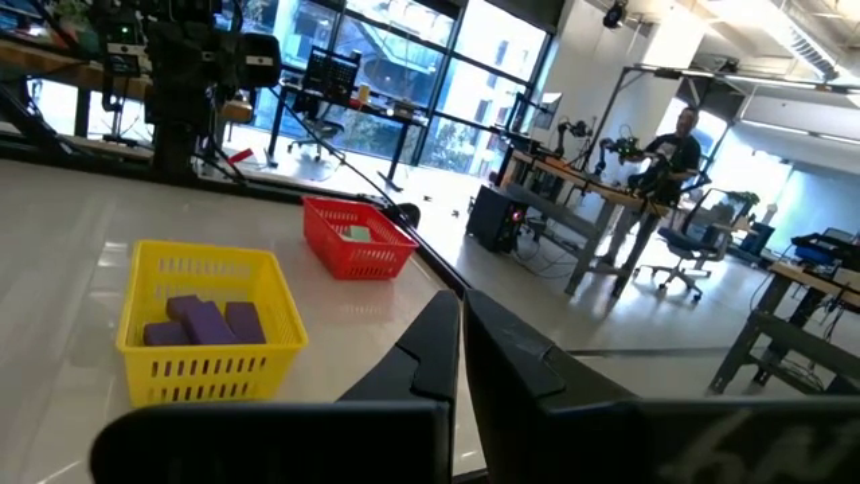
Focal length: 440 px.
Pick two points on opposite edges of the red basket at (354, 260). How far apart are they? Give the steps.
True size ≈ 14.0 cm
Edge pixels: (305, 238), (409, 238)
Size in pixels = 409 − 305 = 104 px
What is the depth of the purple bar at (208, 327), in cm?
30.9
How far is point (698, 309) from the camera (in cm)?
394.6
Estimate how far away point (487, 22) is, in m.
4.602
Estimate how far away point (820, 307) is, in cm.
247.3
